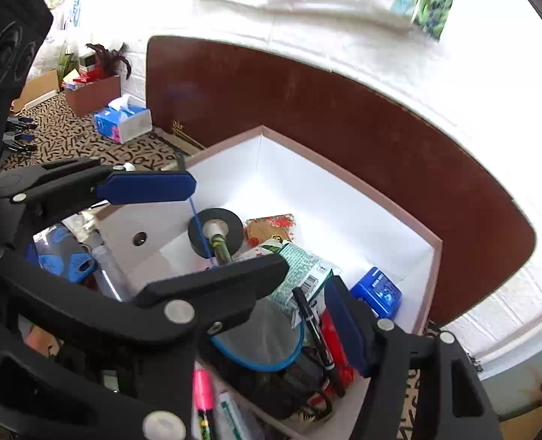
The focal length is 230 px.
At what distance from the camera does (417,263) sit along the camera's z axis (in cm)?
26.0

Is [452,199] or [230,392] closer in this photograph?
[230,392]

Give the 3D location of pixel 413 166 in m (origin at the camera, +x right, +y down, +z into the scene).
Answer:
(0.165, -0.062, 0.225)

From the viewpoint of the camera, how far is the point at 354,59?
222 mm

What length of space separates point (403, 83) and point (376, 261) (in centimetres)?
24.1

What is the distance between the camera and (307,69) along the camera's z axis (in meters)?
0.24

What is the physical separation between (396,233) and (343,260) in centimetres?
9.0

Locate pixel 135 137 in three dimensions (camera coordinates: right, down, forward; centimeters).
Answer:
(-31.0, -19.1, 44.2)

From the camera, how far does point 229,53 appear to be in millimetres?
286

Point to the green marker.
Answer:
[220, 248]

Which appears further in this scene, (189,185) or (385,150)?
(385,150)

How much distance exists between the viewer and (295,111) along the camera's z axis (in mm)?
281

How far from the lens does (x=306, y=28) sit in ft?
0.74

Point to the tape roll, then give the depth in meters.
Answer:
(216, 226), 0.293 meters

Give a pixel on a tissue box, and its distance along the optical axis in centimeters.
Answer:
[124, 124], 39.3 centimeters

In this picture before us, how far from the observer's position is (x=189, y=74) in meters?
0.35

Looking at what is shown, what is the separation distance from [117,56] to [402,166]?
2.599ft

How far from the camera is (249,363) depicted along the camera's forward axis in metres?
0.14

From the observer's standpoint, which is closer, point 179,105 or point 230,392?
point 230,392

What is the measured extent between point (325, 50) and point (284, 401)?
0.39 meters
